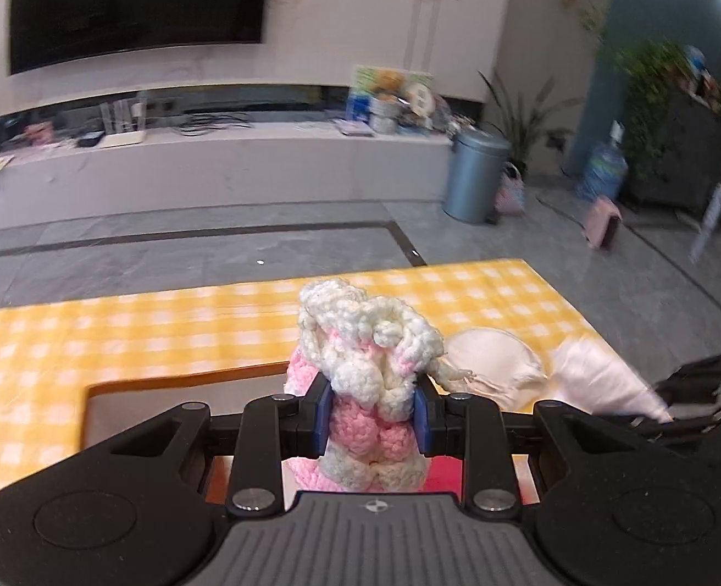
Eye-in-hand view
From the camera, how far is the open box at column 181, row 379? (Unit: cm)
Depth: 33.8 cm.

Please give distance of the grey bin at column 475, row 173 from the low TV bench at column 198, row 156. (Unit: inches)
Roughly 46.6 in.

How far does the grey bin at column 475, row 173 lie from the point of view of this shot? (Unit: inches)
I'd estimate 67.0 in.

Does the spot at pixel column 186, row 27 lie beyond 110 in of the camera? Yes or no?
no

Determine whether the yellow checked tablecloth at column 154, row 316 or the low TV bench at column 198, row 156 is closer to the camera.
The yellow checked tablecloth is closer to the camera.

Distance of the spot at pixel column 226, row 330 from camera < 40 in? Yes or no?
yes

